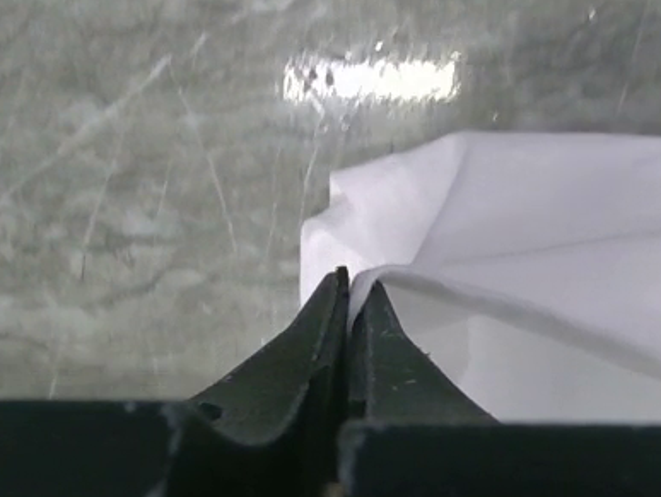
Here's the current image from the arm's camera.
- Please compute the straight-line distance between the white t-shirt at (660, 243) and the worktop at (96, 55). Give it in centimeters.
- Somewhere around 19.6 centimeters.
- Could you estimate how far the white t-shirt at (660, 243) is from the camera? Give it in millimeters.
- That's 200 millimeters.
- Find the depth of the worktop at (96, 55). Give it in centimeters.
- Around 23.2 centimeters.
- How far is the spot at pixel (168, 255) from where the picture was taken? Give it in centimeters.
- Looks like 24.3 centimeters.
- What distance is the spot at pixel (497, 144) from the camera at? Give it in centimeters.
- Roughly 20.6 centimeters from the viewpoint.
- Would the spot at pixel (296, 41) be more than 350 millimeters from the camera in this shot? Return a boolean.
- false
